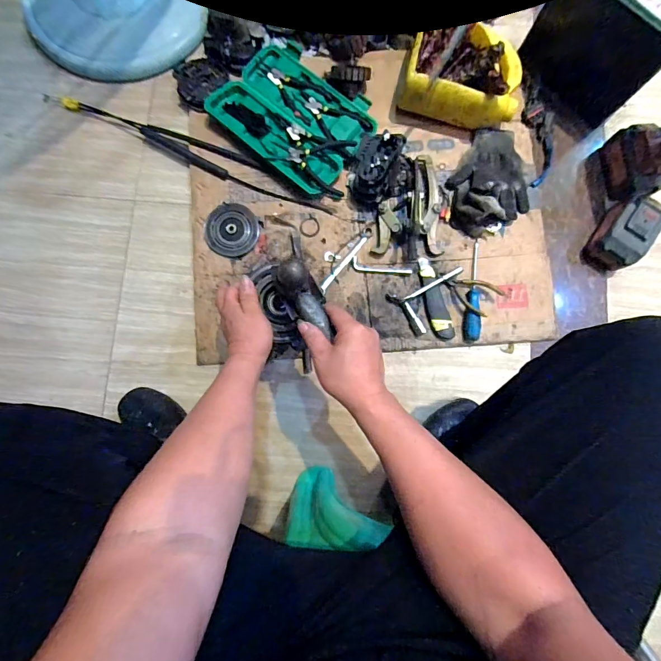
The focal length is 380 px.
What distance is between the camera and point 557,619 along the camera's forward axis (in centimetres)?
25.4

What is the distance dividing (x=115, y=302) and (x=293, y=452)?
1.510 ft

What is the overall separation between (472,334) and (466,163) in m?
0.35

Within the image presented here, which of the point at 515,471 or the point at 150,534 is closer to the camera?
the point at 150,534

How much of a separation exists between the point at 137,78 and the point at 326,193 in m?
0.51

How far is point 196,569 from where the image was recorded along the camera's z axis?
10.40 inches

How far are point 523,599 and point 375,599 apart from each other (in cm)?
13.3

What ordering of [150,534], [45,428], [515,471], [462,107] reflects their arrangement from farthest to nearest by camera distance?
[462,107] → [515,471] → [45,428] → [150,534]

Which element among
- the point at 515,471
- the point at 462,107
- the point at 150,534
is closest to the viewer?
the point at 150,534

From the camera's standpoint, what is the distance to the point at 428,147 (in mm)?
772

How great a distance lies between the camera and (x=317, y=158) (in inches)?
29.60

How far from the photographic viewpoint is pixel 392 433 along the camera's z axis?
36.9cm

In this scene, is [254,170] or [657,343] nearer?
[657,343]

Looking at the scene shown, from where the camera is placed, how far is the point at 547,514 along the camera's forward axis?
13.41 inches

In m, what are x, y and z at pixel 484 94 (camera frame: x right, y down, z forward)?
(0.281, -0.432, 0.692)

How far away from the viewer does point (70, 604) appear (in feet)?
0.78

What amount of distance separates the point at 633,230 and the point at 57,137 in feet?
3.84

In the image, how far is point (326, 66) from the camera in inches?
31.45

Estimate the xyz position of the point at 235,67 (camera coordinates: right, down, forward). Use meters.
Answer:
(-0.200, -0.551, 0.793)

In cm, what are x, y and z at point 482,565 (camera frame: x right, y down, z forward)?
(11.9, 18.5, 29.7)

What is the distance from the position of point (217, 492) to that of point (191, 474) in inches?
1.07

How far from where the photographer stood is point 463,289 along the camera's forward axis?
73.9cm

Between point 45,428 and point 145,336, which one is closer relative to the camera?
point 45,428
